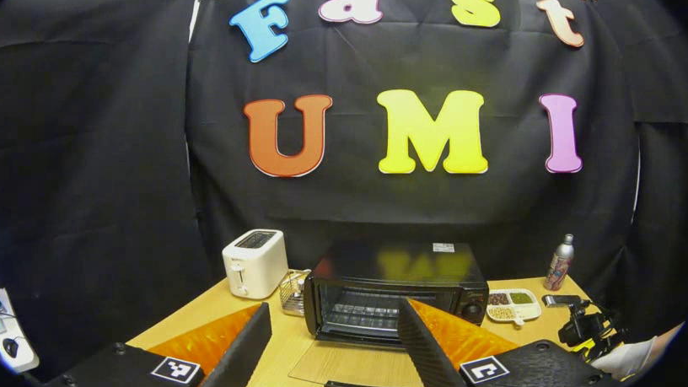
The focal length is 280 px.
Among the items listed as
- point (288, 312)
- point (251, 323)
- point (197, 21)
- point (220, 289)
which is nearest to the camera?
point (251, 323)

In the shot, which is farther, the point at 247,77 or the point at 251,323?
the point at 247,77

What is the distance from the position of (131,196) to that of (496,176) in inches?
41.78

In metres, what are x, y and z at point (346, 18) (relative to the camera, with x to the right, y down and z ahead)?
(0.011, -0.647, 0.702)

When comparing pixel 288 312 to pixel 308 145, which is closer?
pixel 288 312

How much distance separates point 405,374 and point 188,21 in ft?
4.279

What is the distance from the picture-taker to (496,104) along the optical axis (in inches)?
26.06

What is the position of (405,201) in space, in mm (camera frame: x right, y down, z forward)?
(174, 25, 752)

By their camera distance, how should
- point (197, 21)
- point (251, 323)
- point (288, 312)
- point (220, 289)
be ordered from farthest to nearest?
point (197, 21), point (220, 289), point (288, 312), point (251, 323)

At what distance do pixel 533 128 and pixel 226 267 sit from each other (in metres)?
0.959

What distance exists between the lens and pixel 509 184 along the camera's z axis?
2.233ft

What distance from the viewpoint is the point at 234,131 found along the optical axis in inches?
31.86

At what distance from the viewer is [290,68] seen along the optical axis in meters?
0.762

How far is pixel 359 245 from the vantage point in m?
0.564

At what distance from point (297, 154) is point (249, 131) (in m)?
0.190

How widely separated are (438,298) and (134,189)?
826mm

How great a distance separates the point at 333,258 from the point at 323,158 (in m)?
0.381

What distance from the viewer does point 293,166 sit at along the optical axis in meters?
0.802

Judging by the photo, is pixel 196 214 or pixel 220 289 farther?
pixel 196 214

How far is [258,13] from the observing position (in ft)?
2.407

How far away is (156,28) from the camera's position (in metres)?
0.557

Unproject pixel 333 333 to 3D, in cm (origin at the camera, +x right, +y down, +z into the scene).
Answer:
(-1.9, 30.9, 45.8)

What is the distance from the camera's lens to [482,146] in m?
0.687
